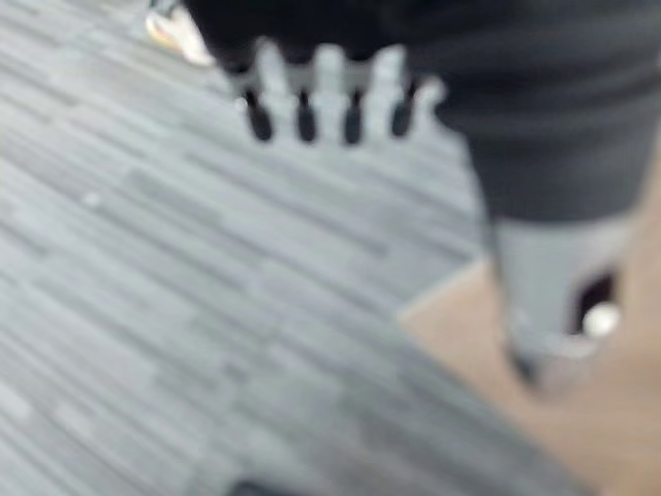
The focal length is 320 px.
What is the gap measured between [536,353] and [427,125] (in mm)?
687

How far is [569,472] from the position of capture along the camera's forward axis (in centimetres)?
42.5

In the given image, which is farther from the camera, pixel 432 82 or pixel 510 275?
pixel 510 275

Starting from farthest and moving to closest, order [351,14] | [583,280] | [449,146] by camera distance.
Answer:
[449,146], [583,280], [351,14]

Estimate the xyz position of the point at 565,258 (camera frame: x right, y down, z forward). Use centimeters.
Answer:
(9.3, -0.4, 13.2)

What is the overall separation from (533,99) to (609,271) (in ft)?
0.284

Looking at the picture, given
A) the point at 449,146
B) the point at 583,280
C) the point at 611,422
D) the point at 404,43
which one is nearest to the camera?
the point at 404,43

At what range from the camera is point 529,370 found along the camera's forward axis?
189 millimetres

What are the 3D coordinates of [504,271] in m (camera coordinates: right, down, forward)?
(0.078, 0.002, 0.152)

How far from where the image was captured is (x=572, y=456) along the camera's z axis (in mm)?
388

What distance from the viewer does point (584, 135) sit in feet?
0.325

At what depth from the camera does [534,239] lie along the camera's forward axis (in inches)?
5.15

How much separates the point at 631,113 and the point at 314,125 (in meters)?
0.112

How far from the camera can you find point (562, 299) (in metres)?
0.147

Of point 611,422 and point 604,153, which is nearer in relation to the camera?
point 604,153

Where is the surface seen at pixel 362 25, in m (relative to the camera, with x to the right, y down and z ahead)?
(0.006, -0.060, 0.080)

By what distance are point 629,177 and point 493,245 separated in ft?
0.169

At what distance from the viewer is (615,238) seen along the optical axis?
0.410ft

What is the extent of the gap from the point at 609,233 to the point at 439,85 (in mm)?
85

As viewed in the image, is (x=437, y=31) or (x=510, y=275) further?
(x=510, y=275)

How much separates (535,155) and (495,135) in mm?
15

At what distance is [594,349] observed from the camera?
168 millimetres

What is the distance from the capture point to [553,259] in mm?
134
